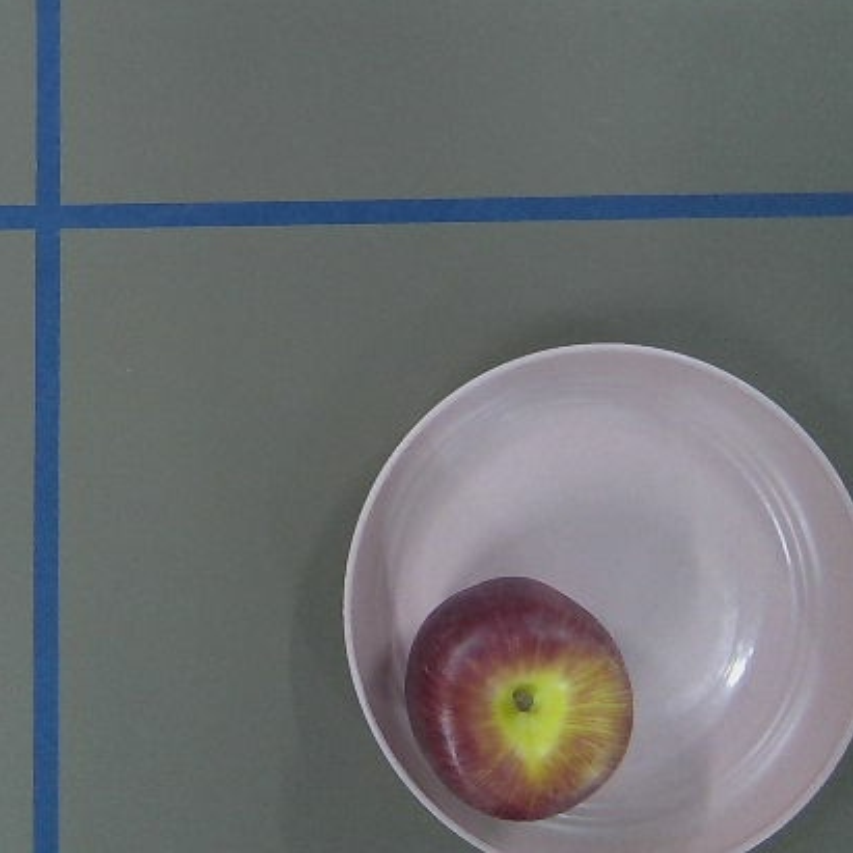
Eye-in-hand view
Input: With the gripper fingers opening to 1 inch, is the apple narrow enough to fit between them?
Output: no
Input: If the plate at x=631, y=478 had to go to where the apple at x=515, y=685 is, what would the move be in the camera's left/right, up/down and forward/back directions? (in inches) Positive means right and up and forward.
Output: -2.4, -2.4, -2.6
